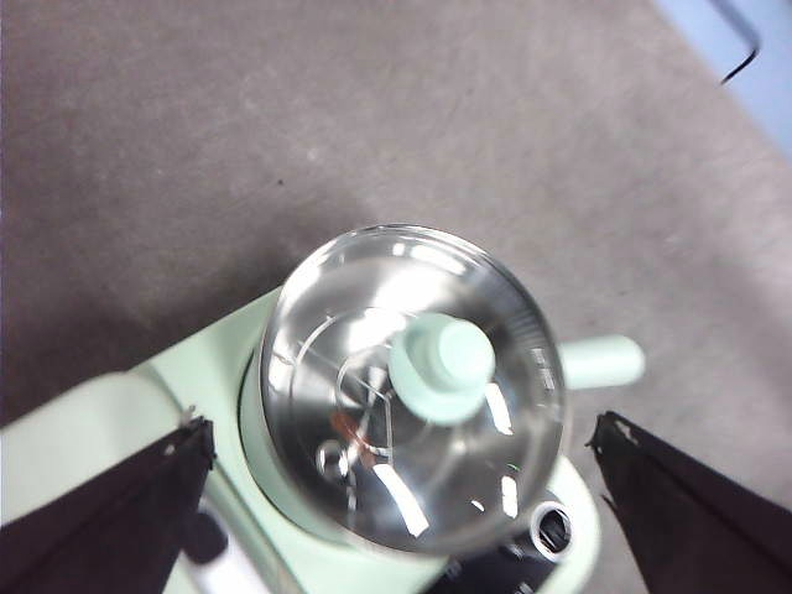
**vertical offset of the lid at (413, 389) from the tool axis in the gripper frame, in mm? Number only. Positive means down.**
51

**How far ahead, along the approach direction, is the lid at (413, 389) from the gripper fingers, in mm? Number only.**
108

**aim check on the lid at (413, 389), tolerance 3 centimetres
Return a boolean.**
False

